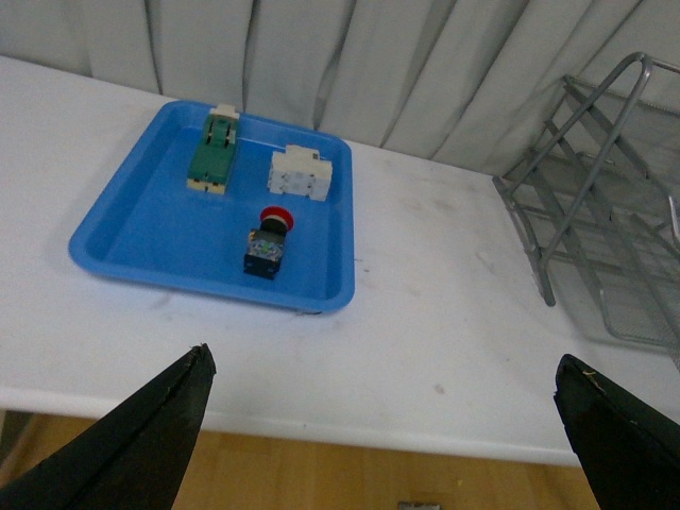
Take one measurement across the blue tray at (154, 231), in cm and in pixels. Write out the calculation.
Actual size ≈ 26.0 cm
Edge pixels: (109, 182), (352, 224)
Size in pixels = sqrt((352 - 109)^2 + (224 - 182)^2) = 247 px
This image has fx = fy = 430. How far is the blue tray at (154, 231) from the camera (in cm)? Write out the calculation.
Depth = focal length * actual size / size in pixels = 430 * 26.0 / 247 = 45.3 cm
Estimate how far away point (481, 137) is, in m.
0.654
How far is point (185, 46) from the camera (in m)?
0.558
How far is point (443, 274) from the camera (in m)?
0.518
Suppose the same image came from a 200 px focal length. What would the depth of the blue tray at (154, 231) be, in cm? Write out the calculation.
Depth = focal length * actual size / size in pixels = 200 * 26.0 / 247 = 21.1 cm
